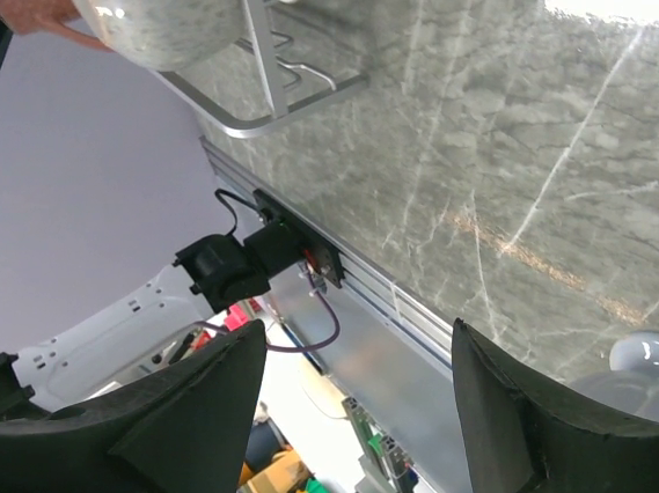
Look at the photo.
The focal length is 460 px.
Compared with the jaws, the dish rack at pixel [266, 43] is off to the left.
Moving straight along its axis, the tool tip reaches the level of the dish rack after 17.0 centimetres.
